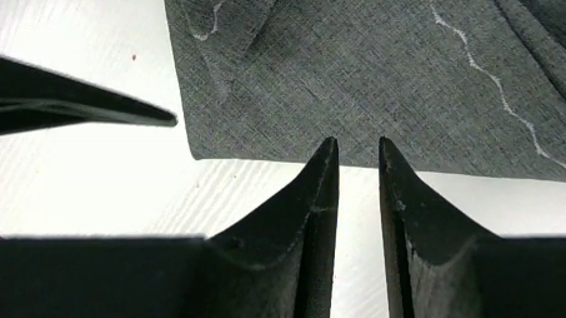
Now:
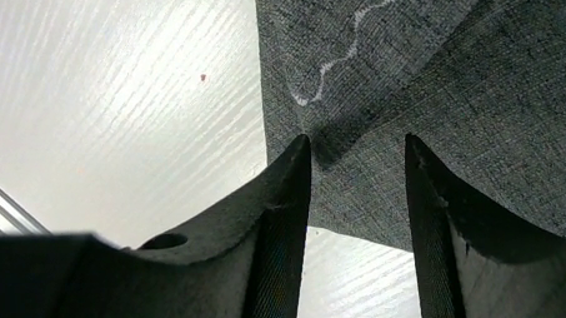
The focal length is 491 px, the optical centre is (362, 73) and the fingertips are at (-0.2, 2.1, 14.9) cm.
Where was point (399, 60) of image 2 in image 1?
out of view
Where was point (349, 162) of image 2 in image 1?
[240, 93]
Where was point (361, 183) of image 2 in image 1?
[252, 108]
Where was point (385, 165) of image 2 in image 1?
[266, 91]
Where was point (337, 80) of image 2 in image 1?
[226, 13]
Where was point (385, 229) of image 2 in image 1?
[274, 144]
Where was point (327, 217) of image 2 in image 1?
[232, 143]
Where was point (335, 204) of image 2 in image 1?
[235, 130]
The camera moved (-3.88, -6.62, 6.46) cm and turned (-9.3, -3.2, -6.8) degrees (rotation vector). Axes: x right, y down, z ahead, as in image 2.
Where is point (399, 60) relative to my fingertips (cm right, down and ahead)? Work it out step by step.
Same point in image 1: out of view, so can't triangulate
Depth by eye: about 14.8 cm
Right of the camera = (x - centre x) * depth / focal length = (399 - 362) * 14.8 / 491 = 1.1 cm
Down from the camera = (y - centre y) * depth / focal length = (60 - 73) * 14.8 / 491 = -0.4 cm
From the fingertips = (right, down, depth) - fingertips = (1.1, -0.4, 14.8) - (-0.2, 2.1, 14.9) = (1.3, -2.5, -0.1) cm
Between the fingers? no
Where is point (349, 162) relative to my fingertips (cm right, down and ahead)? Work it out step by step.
Same point in image 1: (240, 93)
Lens distortion: small
Corrected for the turn = (240, 93) rotated by (9.3, 3.2, 6.8) degrees = (271, 0)
Disparity in y = 0 - 162 = -162 px
Pixels from centre = 0 - 73 = -73 px
Depth = (focal length * move down - pixels from centre * move ahead) / disparity = (491 * (-6.62) - (-73) * 6.46) / (-162) = (-3250.42 - (-471.58)) / (-162) = -2778.84 / (-162) = 17.2 cm
Right of the camera = (x - centre x) * depth / focal length = (349 - 362) * 17.2 / 491 = -0.5 cm
Down from the camera = (y - centre y) * depth / focal length = (162 - 73) * 17.2 / 491 = 3.1 cm
From the fingertips = (right, down, depth) - fingertips = (-0.5, 3.1, 17.2) - (-0.2, 2.1, 14.9) = (-0.3, 1.0, 2.3) cm
Between the fingers? no
